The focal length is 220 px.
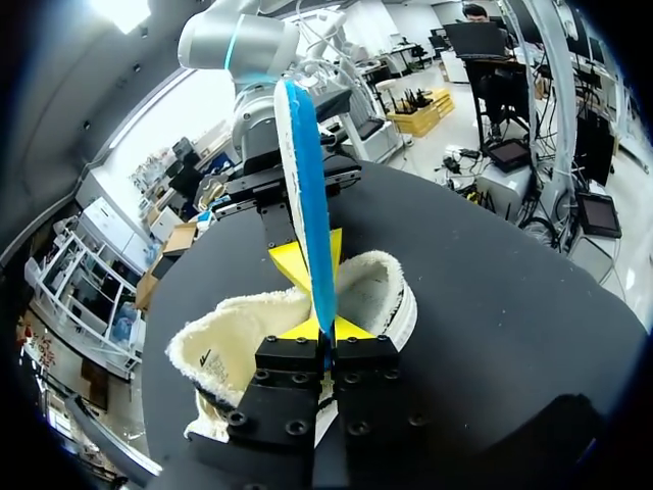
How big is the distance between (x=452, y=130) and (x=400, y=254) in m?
2.155

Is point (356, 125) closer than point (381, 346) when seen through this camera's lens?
No

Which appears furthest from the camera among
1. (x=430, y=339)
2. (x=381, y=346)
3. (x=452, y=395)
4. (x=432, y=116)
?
(x=432, y=116)

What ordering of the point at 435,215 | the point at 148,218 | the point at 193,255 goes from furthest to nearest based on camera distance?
1. the point at 148,218
2. the point at 193,255
3. the point at 435,215

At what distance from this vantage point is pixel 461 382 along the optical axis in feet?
0.361

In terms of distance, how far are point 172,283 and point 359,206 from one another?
511mm

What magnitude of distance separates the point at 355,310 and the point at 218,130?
15.614 feet

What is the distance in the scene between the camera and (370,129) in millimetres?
1567

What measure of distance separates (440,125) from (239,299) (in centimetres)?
244.1

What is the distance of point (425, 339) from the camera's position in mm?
147

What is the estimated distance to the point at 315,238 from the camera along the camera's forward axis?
2.97 inches

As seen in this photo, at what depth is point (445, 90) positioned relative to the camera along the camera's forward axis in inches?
73.21

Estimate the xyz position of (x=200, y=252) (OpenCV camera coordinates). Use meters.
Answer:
(-0.320, 0.033, 0.471)

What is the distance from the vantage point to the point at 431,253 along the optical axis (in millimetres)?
196

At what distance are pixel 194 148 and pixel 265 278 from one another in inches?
170.99

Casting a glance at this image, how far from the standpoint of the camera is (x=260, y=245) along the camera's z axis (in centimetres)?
34.7

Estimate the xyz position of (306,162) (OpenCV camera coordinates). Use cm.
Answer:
(-0.7, -2.4, 6.5)

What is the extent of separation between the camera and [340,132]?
1927 mm

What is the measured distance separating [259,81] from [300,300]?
28.1 cm

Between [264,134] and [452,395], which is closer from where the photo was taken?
[452,395]

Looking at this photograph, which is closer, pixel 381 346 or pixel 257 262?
pixel 381 346

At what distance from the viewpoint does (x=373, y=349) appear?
0.076 m

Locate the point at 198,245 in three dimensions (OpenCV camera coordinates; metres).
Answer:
(-0.355, 0.016, 0.512)
